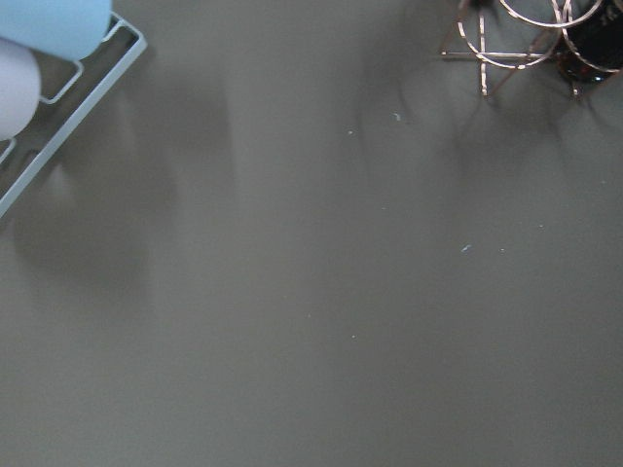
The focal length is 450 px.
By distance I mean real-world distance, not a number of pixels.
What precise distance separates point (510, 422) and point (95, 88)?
1.533 ft

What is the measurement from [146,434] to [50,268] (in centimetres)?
16.6

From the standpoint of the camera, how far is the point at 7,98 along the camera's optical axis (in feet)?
1.002

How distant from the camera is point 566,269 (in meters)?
0.407

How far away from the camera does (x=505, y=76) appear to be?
42.8 centimetres

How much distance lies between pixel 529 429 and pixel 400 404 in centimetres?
11.3

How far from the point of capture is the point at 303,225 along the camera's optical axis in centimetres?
40.5

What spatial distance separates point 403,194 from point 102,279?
0.276 m

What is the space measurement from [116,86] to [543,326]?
17.42 inches

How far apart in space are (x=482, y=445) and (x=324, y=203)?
248mm

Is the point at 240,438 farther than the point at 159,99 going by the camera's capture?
No

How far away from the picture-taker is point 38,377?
382 millimetres

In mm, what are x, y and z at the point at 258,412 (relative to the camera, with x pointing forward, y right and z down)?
(384, -45, 149)

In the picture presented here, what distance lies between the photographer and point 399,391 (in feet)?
1.279

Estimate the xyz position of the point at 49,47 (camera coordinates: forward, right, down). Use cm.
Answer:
(32.3, -18.8, -13.5)

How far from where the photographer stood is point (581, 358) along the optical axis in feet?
1.306

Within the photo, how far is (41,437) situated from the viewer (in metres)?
0.376

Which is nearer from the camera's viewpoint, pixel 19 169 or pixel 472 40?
pixel 19 169

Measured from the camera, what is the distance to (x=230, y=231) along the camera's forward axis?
40.3 cm

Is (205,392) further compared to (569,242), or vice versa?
(569,242)

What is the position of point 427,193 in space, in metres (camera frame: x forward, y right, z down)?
(0.412, 0.105, -0.039)
